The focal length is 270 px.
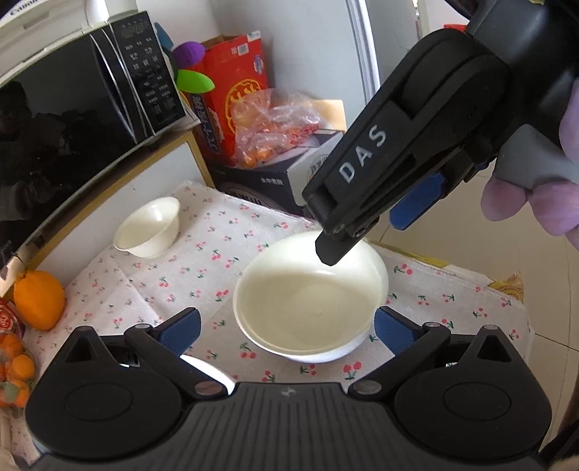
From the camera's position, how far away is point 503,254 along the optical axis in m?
0.576

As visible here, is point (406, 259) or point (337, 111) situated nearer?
point (406, 259)

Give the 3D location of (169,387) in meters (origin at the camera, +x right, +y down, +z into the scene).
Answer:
(-0.030, 0.036, 0.056)

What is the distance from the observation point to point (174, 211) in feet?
1.225

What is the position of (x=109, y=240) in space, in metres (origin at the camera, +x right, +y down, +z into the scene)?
(-0.339, -0.009, 0.431)

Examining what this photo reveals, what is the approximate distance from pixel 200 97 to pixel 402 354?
2.293 ft

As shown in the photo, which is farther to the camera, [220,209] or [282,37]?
[282,37]

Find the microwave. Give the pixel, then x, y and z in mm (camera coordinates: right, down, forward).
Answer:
[72,120], at (-335, -195, 284)

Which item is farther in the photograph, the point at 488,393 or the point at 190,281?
the point at 190,281

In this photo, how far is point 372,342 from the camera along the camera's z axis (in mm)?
202

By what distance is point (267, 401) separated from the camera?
0.054m

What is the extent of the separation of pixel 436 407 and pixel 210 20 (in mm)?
1041

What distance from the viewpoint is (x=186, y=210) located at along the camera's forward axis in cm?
42.8

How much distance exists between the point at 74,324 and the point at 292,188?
53.1 cm

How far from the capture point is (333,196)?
0.279ft

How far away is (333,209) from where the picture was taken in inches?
3.43

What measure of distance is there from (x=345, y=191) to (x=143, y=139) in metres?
0.441

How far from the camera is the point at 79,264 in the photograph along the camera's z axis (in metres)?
0.389
